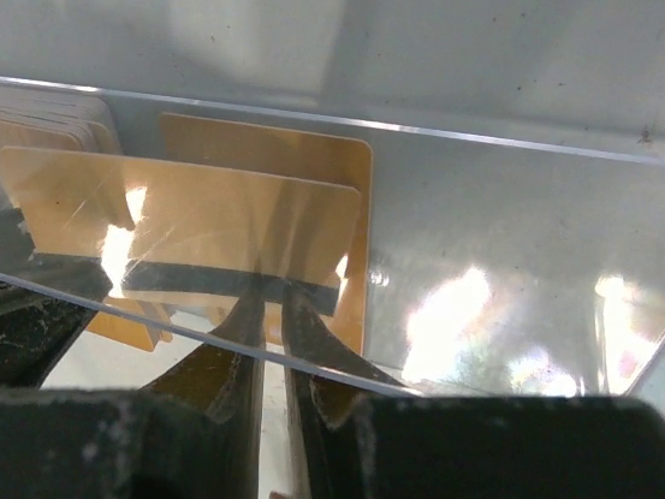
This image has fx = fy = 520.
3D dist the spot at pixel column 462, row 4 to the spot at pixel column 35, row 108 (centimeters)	11
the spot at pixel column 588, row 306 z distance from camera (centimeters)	13
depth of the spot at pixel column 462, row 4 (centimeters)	9
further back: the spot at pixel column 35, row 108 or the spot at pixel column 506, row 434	spot at pixel column 35, row 108
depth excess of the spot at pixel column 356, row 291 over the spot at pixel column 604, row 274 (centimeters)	2
